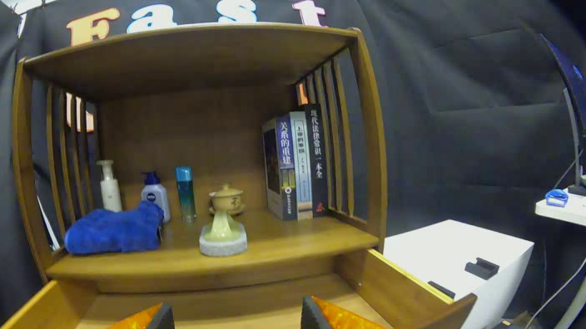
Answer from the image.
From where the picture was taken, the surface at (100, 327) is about 27.0 centimeters away.
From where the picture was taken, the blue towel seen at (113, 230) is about 34.3 centimeters away.
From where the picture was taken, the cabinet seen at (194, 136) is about 65.1 centimeters away.
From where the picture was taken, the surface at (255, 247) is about 39.1 centimeters away.
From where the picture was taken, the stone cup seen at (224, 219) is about 39.4 centimeters away.
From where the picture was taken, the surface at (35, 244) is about 23.8 centimeters away.
